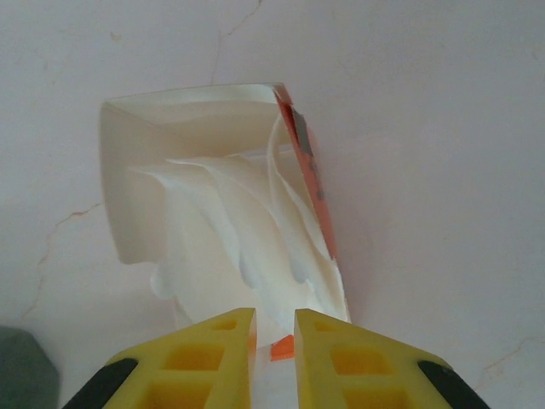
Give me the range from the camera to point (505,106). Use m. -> Approx. 0.205 m
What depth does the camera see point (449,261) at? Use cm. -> Approx. 20.6 cm
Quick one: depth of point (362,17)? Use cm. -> Approx. 21.3 cm
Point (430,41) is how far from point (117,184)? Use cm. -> Approx. 20.6 cm
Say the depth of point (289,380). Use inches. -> Approx. 8.4 in
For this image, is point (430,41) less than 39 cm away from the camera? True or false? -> True
